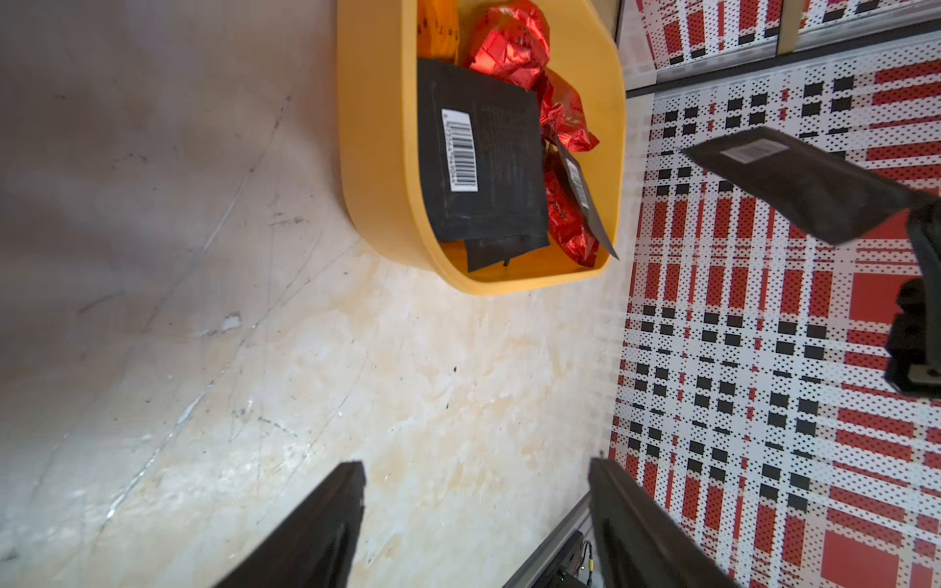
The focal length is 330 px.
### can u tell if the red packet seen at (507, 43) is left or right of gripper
Right

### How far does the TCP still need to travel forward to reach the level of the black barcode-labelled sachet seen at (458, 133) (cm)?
11.4 cm

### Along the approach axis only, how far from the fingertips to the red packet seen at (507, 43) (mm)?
149 mm

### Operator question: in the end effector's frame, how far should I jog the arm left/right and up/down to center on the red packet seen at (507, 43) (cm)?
Right 1.8 cm, up 11.8 cm

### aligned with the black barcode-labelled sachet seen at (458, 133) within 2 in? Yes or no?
No

